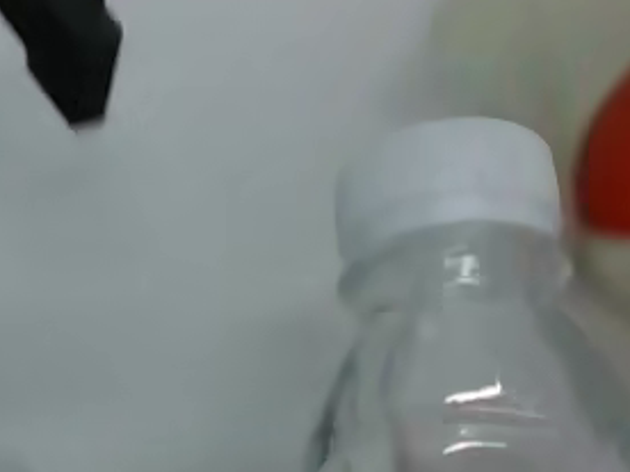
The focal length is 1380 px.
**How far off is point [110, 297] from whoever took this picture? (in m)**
0.371 m or so.

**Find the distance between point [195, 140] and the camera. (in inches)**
It's roughly 16.8 in from the lens.

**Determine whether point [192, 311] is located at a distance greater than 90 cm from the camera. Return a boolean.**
False

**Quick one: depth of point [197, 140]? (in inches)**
It's roughly 16.8 in from the lens.

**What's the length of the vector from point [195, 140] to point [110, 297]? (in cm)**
My estimate is 7.4 cm.

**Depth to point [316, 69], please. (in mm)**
Roughly 459 mm from the viewpoint.

